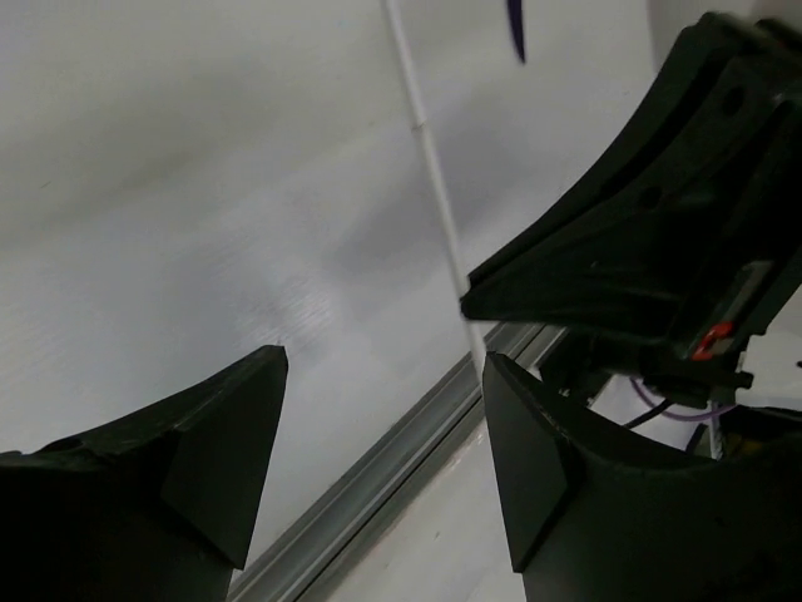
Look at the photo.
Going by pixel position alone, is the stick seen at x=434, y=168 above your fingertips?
Yes.
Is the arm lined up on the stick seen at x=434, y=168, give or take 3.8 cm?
No
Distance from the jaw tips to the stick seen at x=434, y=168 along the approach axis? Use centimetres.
The remaining forward travel before the fingers are even with the stick seen at x=434, y=168 is 22.2 cm.
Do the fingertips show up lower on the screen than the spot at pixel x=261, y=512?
No.
